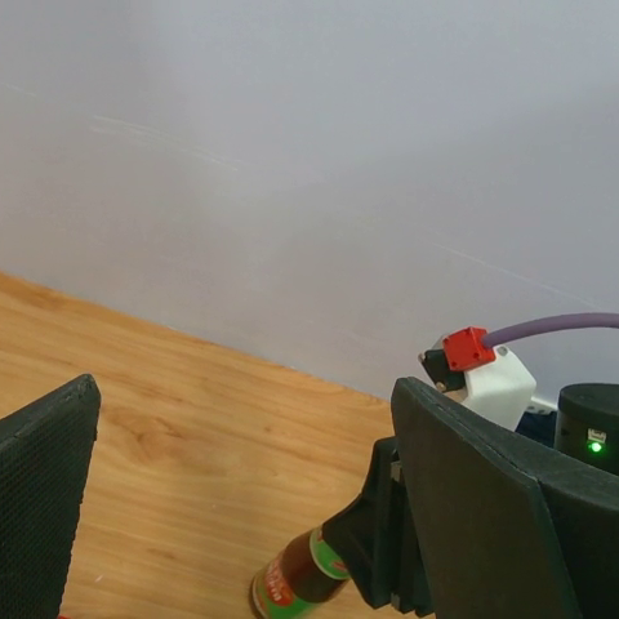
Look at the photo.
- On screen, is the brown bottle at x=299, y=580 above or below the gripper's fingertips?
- below
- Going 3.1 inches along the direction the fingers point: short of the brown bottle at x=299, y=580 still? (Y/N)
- N
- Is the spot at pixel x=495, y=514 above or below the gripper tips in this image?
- below
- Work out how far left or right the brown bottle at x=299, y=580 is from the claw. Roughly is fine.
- 4 centimeters right
